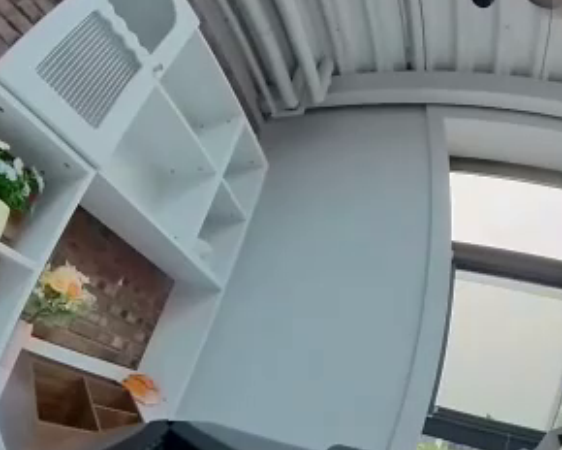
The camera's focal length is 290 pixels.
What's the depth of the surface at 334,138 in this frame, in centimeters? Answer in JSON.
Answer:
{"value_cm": 193.3}
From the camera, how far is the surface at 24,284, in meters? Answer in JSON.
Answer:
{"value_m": 0.404}
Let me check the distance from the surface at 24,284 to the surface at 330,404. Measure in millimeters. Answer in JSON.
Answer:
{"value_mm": 1158}
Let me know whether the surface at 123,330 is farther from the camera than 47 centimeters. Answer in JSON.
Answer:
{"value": true}
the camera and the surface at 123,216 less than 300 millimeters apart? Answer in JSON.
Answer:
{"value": false}
